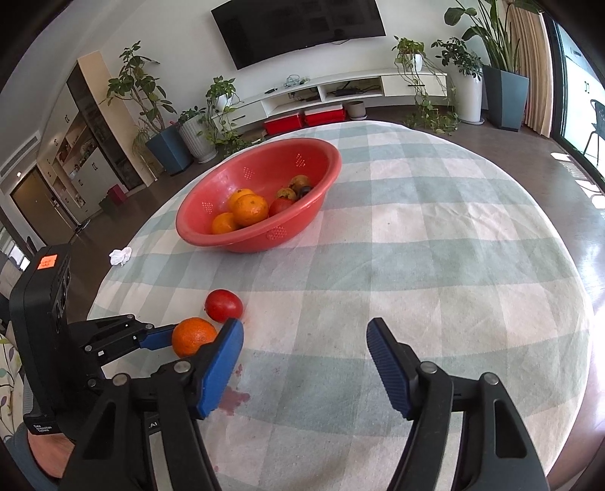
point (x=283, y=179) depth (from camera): 12 inches
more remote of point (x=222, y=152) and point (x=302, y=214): Point (x=222, y=152)
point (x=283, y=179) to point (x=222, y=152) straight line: 83 inches
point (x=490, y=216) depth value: 7 inches
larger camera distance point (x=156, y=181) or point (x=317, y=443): Point (x=156, y=181)
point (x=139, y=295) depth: 10 inches
